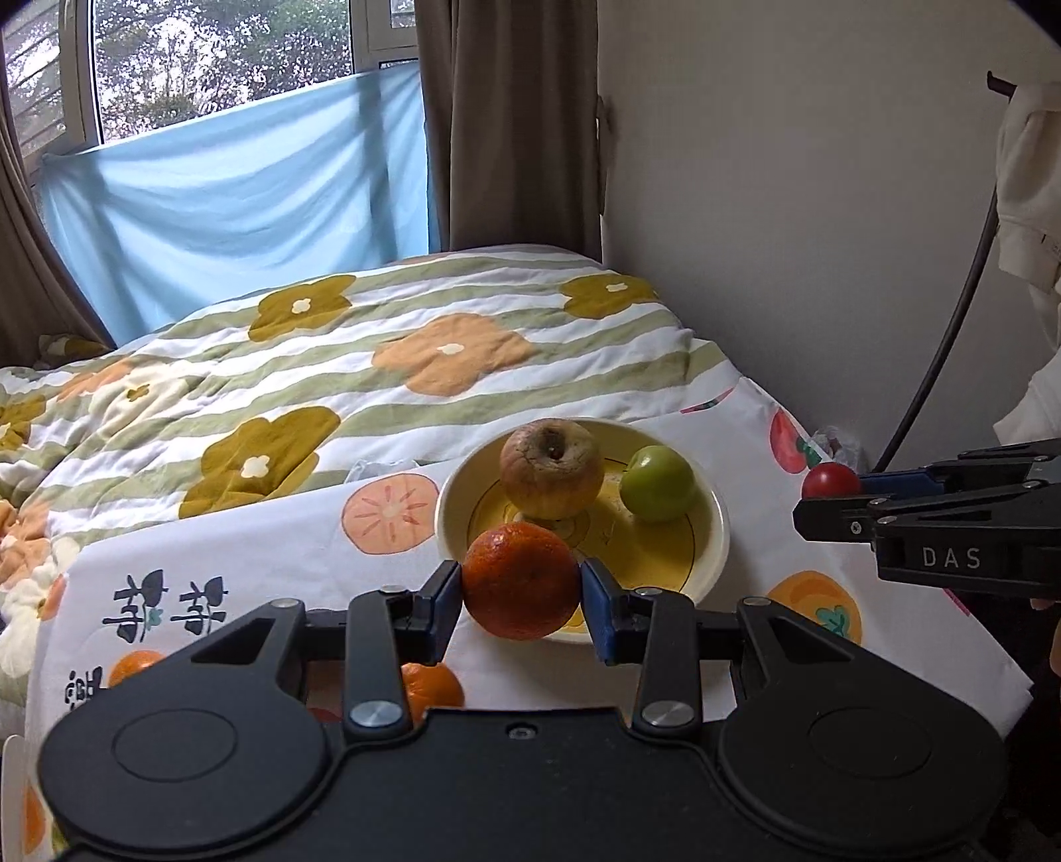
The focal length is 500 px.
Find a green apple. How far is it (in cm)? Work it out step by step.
Position in the image: (657, 489)
Edges: (635, 514), (681, 456)
Span in pixels = sqrt((681 - 635)^2 + (514 - 456)^2) = 74 px
Real span ≈ 5.3 cm
Distance from the camera = focal length * real span / span in pixels = 500 * 5.3 / 74 = 35.8 cm
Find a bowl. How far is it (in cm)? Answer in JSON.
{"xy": [680, 555], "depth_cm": 33.3}
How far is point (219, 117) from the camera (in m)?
0.990
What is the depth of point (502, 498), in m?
0.379
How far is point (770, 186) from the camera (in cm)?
78.3
